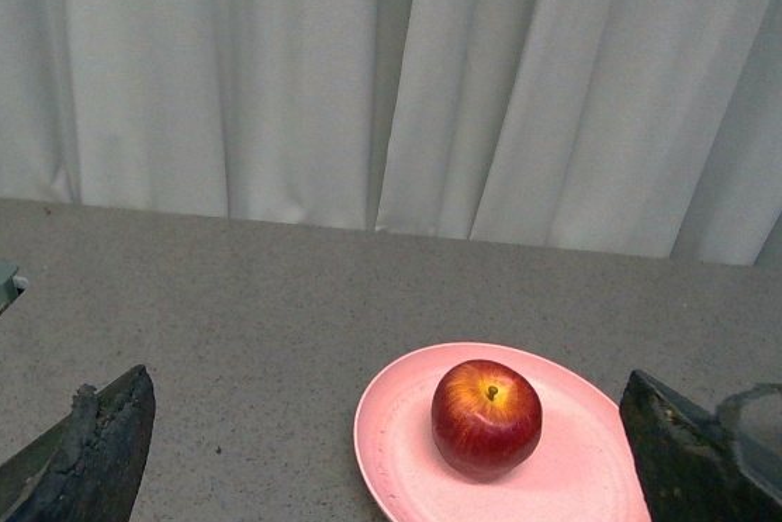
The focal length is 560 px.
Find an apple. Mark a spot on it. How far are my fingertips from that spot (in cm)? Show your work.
Where the fingertips would meet: at (388, 386), depth: about 10.2 cm
Apple: at (487, 408), depth: about 39.0 cm
Forward = object depth - fingertip depth = 39.0 - 10.2 = 28.8 cm
Right of the fingertips: about 9.8 cm
Down from the fingertips: about 6.8 cm
Straight-line distance = sqrt(forward^2 + right^2 + down^2) = sqrt(28.8^2 + 9.8^2 + 6.8^2) = 31.2 cm
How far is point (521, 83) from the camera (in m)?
0.614
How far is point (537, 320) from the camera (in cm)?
60.5
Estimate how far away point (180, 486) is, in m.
0.407
